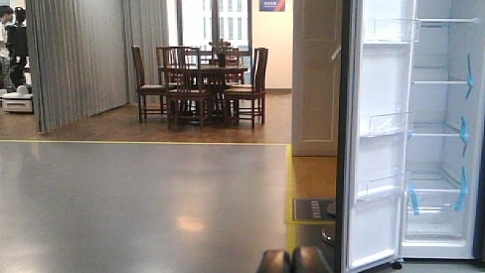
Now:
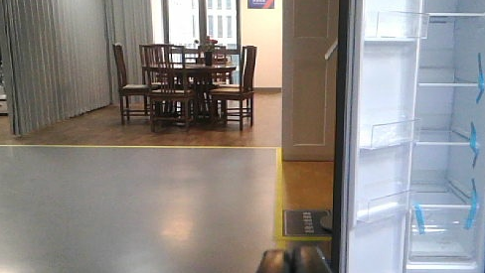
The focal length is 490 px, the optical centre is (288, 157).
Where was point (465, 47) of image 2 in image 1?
[457, 48]
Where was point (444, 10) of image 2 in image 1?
[439, 16]
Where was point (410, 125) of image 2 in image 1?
[405, 117]
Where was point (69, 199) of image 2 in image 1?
[96, 187]
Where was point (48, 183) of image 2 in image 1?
[75, 174]
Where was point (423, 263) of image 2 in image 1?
[418, 241]
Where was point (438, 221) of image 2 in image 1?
[431, 204]
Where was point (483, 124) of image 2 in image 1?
[471, 117]
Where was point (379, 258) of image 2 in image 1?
[377, 234]
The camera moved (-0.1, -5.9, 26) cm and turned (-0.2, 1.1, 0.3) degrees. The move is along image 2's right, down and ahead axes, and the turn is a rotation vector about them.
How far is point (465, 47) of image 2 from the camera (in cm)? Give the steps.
Match in image 1: (457, 48)
Lens distortion: small
Corrected for the turn = (457, 48) rotated by (0.2, -1.1, -0.3) degrees = (446, 46)
Shift in x = 446 - 465 = -19 px
Pixels from centre = 446 - 288 = 158 px
Depth = (focal length · move right - pixels from centre · move ahead) / shift = (490 · (-0.1) - 158 · 26) / (-19) = (-49 - 4108) / (-19) = -4157 / (-19) = 218.8 cm
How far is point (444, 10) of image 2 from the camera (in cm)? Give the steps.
Match in image 1: (439, 16)
Lens distortion: small
Corrected for the turn = (439, 16) rotated by (0.2, -1.1, -0.3) degrees = (428, 14)
Shift in x = 428 - 444 = -16 px
Pixels from centre = 428 - 288 = 140 px
Depth = (focal length · move right - pixels from centre · move ahead) / shift = (490 · (-0.1) - 140 · 26) / (-16) = (-49 - 3640) / (-16) = -3689 / (-16) = 230.6 cm
